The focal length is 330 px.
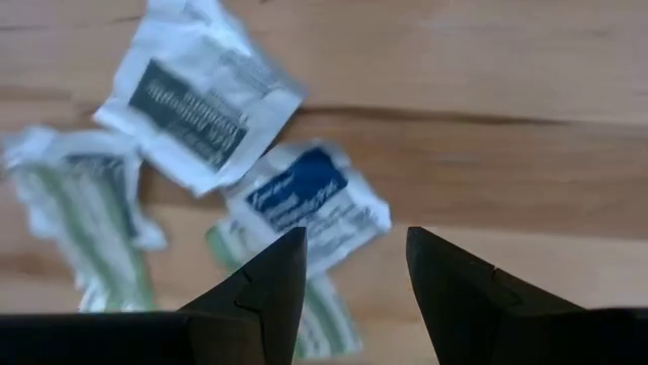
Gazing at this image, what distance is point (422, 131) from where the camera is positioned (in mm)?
110

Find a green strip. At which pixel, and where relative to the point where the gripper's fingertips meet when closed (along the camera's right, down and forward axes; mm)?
[86,237], offset (-116, 6, 32)

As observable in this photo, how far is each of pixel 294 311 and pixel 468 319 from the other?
0.04 m

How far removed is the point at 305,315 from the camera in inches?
6.04

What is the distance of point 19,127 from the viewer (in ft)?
0.39

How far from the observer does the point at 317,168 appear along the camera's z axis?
0.12 m

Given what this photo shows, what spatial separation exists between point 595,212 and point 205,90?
14.6cm

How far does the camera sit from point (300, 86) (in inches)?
4.17

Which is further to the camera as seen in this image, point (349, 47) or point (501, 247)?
point (501, 247)

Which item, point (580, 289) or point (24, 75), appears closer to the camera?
point (24, 75)

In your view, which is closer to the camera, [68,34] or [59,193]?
[68,34]

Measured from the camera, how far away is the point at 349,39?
3.88 inches

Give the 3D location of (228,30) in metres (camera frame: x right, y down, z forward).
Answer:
(-0.031, -0.046, 0.098)

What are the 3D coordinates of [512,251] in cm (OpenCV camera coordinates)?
(7.4, 2.8, 13.1)

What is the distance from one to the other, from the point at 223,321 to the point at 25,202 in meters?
0.15

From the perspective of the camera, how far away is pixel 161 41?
101 mm

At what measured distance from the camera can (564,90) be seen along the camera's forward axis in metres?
0.10

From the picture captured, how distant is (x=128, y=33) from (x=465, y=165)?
11.9 cm
